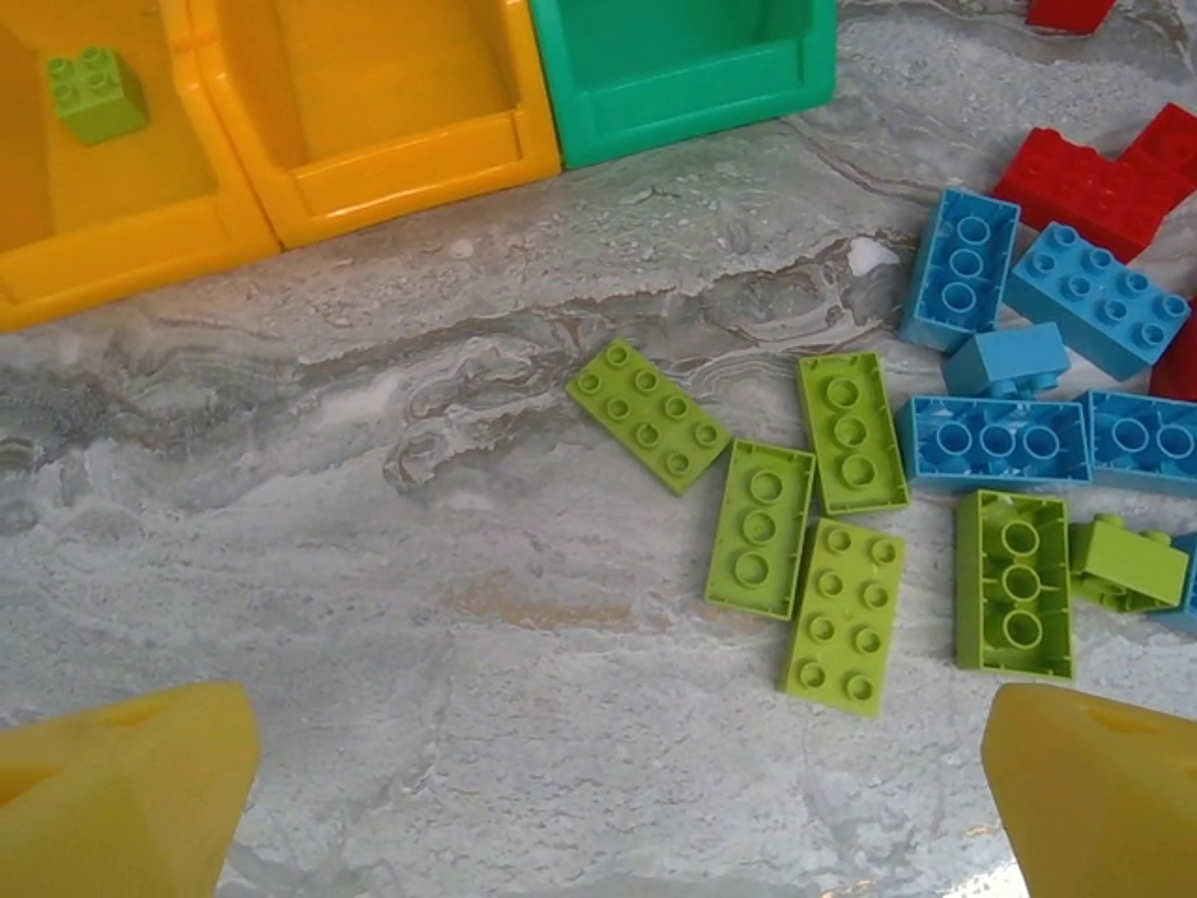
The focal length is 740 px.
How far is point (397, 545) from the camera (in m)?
0.289
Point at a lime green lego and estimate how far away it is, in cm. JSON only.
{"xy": [836, 655], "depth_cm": 25.3}
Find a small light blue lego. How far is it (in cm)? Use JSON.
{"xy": [1111, 313], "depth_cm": 28.7}
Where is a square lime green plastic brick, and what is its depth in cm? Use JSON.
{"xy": [621, 388], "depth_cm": 29.6}
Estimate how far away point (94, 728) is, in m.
0.076
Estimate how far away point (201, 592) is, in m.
0.286
